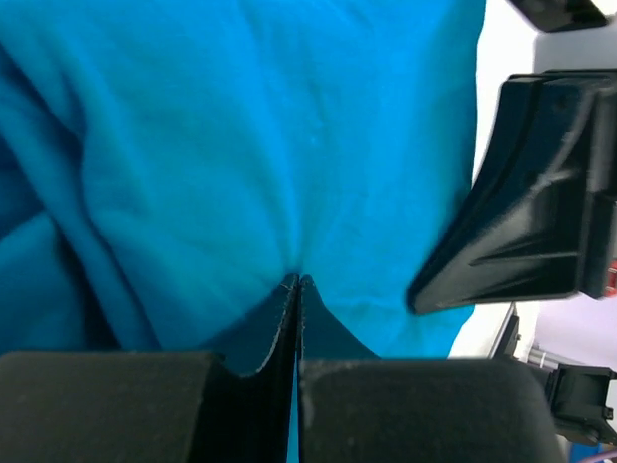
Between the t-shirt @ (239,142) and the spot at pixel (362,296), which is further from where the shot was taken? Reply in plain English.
Probably the spot at pixel (362,296).
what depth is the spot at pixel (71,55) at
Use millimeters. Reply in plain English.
91 millimeters or so.
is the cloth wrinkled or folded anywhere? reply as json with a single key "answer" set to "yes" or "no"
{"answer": "yes"}
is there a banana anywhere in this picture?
no, there isn't one
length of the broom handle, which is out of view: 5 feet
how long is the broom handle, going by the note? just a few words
5 feet
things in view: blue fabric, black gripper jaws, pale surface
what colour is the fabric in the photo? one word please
blue
